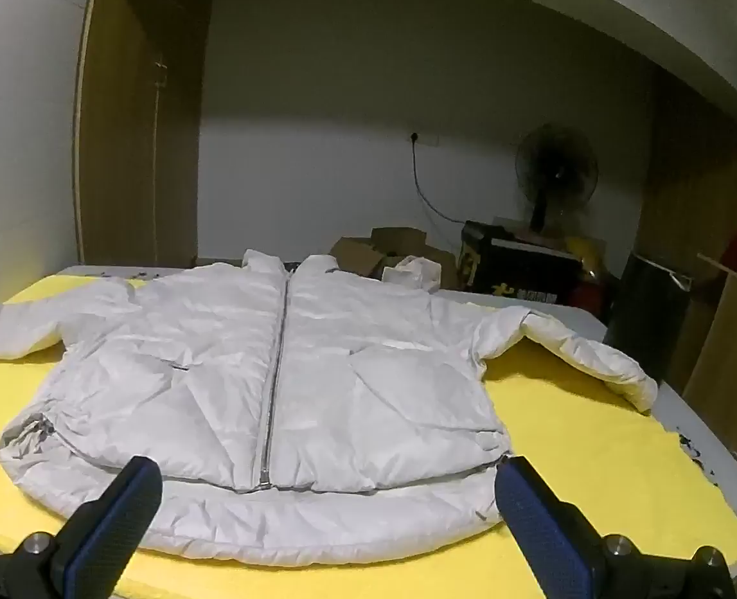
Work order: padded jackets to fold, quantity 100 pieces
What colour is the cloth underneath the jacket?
Yellow

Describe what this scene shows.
A puffy jacket is spread out on a covered table, with the two jaws of a gripper reaching in from the bottom of the view. Behind the table are cardboard boxes, a dark box and a fan near a plain wall. Wooden panels or doors stand at the sides of the dim room.

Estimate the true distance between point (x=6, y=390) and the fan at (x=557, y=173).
roughly 2.083 m

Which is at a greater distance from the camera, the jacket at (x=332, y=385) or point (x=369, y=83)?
point (x=369, y=83)

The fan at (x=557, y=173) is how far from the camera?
roughly 1.700 m

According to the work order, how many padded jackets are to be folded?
The work order calls for 100 padded jackets to be folded.

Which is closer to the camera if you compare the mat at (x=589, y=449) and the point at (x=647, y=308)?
the mat

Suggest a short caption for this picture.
Puffy jacket laid out before a gripper

